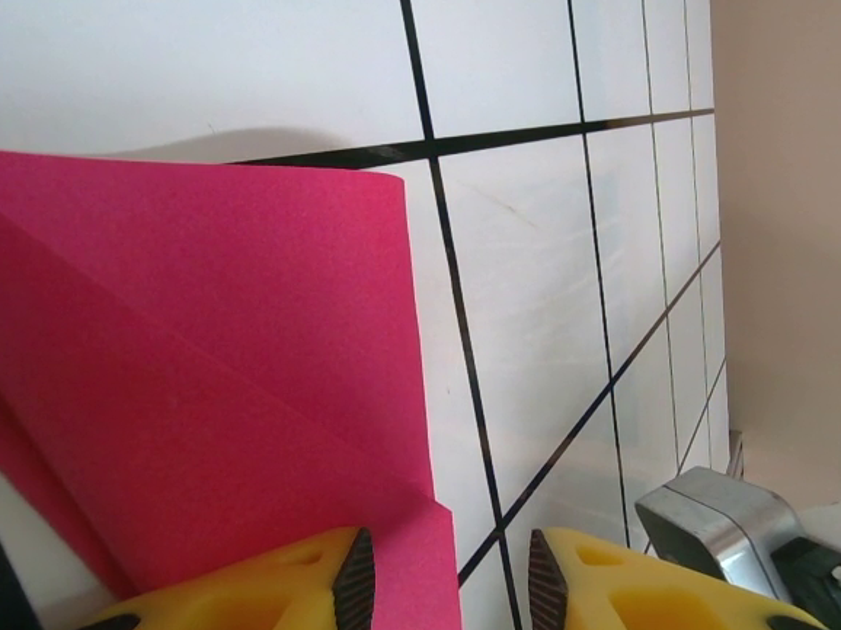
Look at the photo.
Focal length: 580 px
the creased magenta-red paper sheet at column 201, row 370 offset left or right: 3 centimetres to the left
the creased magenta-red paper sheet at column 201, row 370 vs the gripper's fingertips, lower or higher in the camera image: higher
